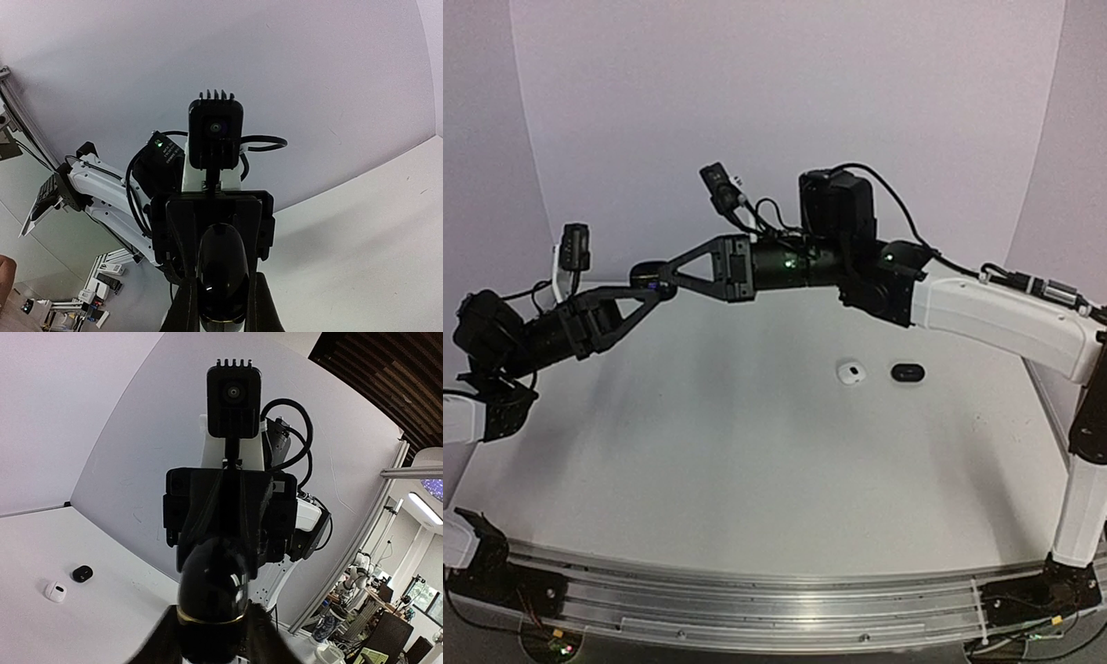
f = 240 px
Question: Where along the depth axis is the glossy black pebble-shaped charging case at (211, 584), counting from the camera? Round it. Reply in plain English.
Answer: Looking through the camera, the glossy black pebble-shaped charging case at (211, 584) is about 3 inches away.

